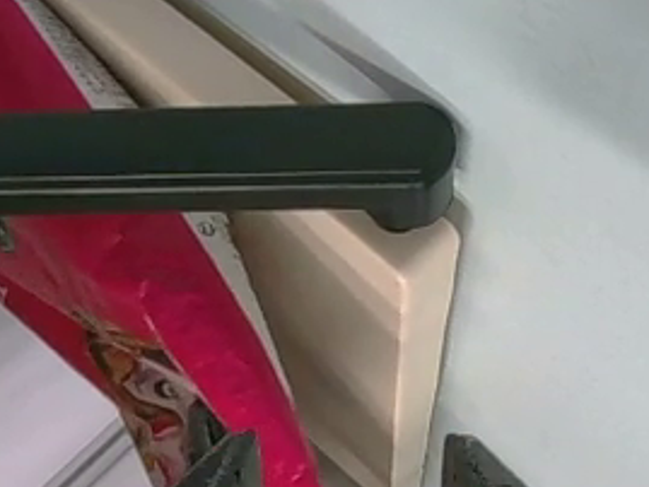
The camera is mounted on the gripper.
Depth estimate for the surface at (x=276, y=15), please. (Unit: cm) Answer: Somewhere near 27.0 cm.
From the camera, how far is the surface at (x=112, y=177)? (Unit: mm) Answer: About 237 mm from the camera.
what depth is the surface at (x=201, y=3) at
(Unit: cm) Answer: Roughly 29.9 cm.
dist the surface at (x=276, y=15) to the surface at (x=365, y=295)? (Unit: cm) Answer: Estimated: 8.5 cm.
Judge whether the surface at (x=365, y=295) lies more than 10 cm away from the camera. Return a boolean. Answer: True
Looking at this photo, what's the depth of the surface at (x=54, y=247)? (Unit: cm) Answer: 29.6 cm, roughly.
